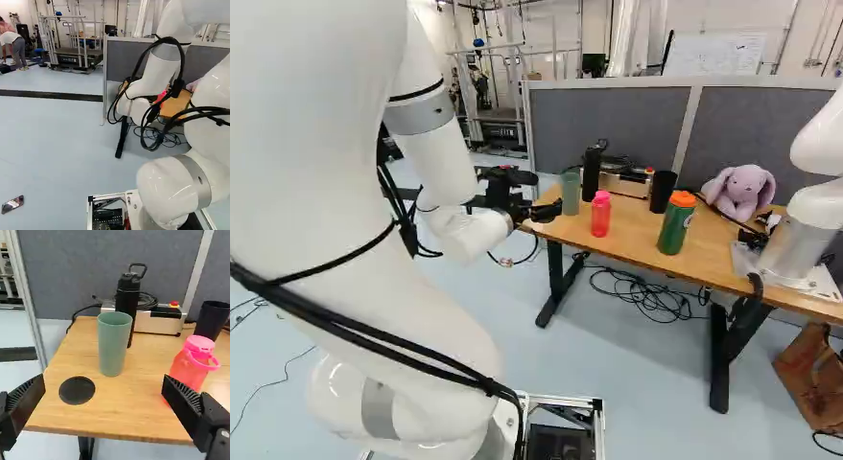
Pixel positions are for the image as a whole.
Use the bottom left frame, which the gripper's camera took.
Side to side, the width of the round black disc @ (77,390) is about 9.1 cm.
